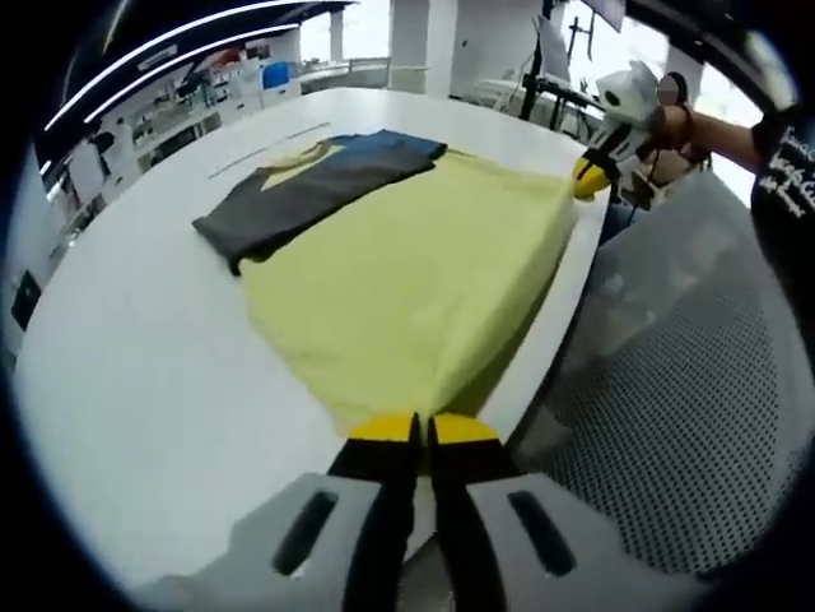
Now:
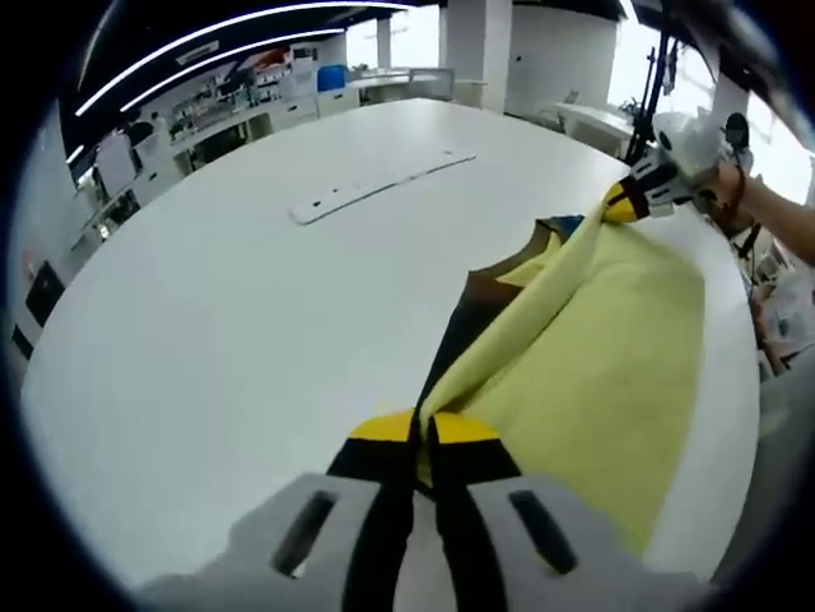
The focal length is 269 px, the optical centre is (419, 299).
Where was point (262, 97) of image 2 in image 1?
[219, 96]
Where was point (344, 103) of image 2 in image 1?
[285, 98]
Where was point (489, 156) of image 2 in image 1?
[343, 119]
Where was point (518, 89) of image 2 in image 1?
[463, 73]
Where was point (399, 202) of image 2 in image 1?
[261, 154]
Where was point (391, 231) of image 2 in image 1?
[248, 168]
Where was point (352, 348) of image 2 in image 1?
[208, 211]
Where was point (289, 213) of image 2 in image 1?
[206, 172]
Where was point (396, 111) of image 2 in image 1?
[306, 100]
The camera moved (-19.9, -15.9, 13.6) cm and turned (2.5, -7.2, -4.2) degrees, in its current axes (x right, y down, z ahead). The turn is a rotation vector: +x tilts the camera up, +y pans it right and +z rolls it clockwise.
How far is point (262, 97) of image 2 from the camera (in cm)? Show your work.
In image 1: (219, 96)
Lens distortion: too large to triangulate
Estimated depth ≈ 345.4 cm
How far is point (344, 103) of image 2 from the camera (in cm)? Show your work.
In image 1: (285, 98)
Lens distortion: too large to triangulate
Estimated depth ≈ 173.8 cm
